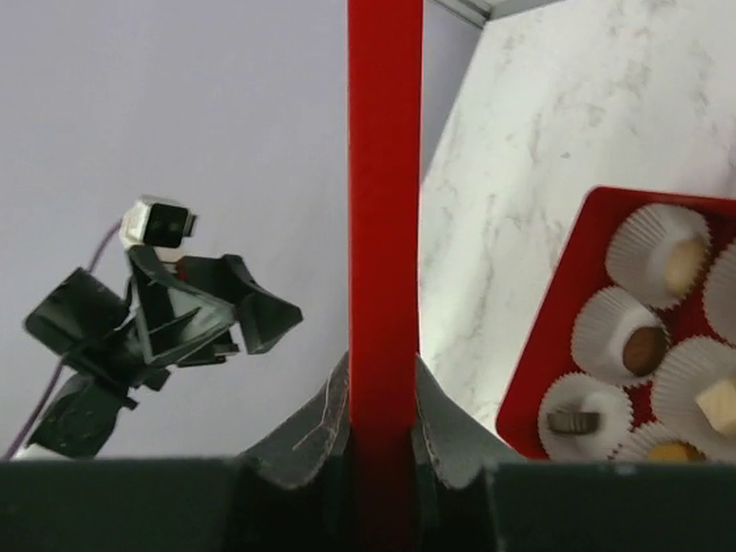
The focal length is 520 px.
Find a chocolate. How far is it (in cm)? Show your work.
Location: (644, 350)
Edges: (631, 373), (657, 327)
Size in pixels = √((657 − 631)² + (373 − 327)²) = 53 px
Physical size ≈ 3.5 cm
Distance = focal length × physical size / size in pixels = 520 × 3.5 / 53 = 34.3 cm
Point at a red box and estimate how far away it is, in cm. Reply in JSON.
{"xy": [580, 275], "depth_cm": 38.0}
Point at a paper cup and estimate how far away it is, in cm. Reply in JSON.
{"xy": [697, 363], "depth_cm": 30.8}
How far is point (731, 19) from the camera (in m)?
0.372
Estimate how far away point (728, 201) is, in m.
0.280
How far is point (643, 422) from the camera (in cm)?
33.2
